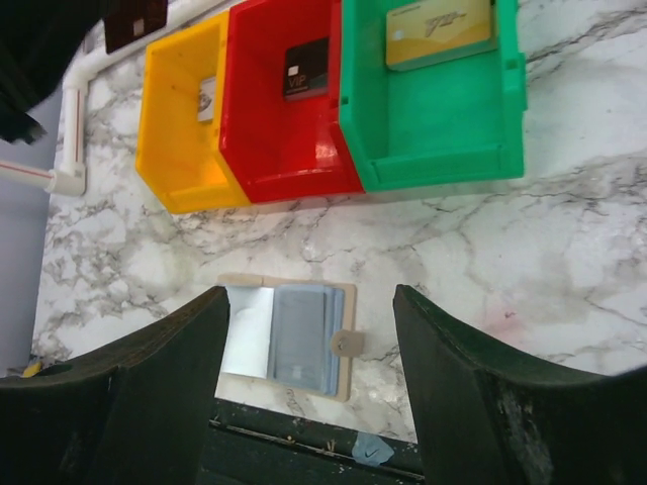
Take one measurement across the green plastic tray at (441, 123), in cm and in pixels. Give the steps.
Physical span ≈ 12.4 cm
Edge pixels: (341, 95), (525, 95)
Span in pixels = 525 − 341 = 184 px
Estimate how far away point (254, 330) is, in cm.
39.6
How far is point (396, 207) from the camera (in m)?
0.35
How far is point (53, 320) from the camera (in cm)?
60.0
